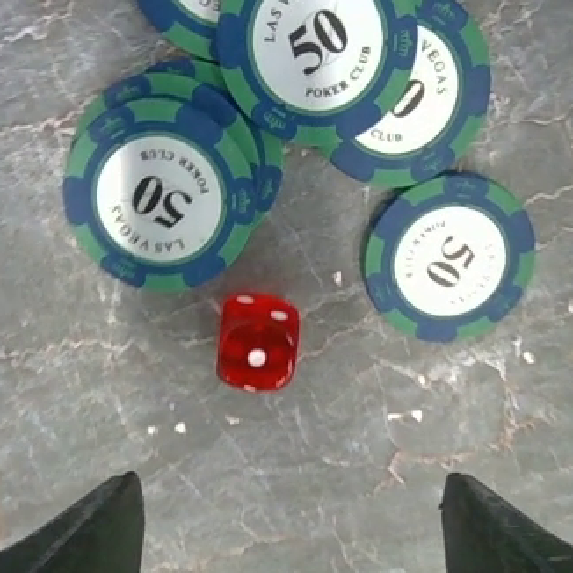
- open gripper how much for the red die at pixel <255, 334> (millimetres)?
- 17 millimetres
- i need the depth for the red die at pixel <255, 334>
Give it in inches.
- 6.7 inches
